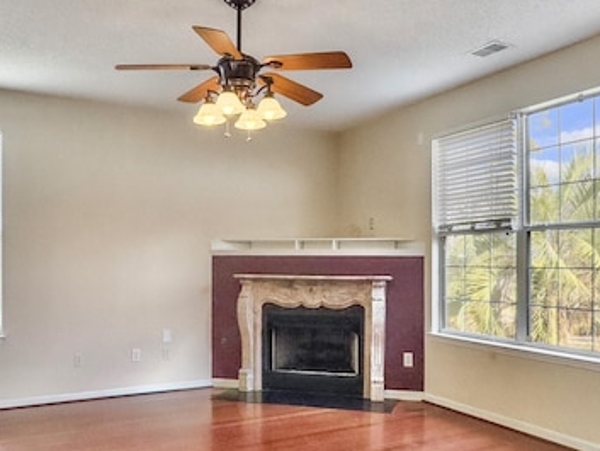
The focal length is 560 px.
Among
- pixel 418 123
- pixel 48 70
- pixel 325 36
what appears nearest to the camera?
pixel 325 36

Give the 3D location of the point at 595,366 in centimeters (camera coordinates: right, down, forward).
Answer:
(197, 94, 359)

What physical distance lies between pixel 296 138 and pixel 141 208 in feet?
6.24

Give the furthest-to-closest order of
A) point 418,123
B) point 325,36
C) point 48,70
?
point 418,123
point 48,70
point 325,36

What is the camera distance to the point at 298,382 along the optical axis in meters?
5.46

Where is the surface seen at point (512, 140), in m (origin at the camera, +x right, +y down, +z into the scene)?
(1.68, -0.66, 4.41)

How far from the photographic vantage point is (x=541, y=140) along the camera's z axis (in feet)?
13.9

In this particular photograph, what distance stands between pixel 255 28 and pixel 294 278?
253cm

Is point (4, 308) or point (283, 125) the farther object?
point (283, 125)

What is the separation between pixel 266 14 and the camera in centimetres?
345

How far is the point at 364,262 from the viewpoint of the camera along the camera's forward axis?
5.36 meters

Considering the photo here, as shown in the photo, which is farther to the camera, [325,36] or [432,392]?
[432,392]

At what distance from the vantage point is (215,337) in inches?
225

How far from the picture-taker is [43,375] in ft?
16.5

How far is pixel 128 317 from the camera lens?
5.43 metres

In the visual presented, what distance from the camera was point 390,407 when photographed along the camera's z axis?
4858 mm

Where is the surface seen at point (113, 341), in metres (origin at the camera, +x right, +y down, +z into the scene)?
(-1.80, 1.13, 5.35)

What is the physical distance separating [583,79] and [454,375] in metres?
2.57

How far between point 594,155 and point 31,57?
4.09 meters

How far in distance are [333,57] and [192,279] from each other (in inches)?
136

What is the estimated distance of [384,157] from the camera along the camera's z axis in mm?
5832

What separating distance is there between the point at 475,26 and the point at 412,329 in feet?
8.98
